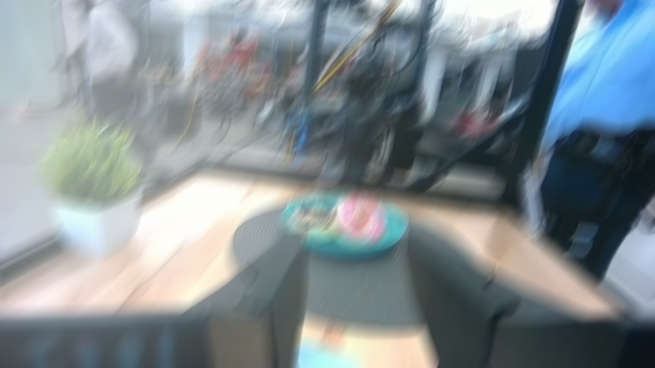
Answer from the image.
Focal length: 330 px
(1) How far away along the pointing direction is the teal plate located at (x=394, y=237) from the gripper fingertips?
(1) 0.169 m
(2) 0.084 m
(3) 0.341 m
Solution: (3)
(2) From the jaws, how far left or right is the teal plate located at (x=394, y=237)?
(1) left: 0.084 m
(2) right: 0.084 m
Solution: (2)
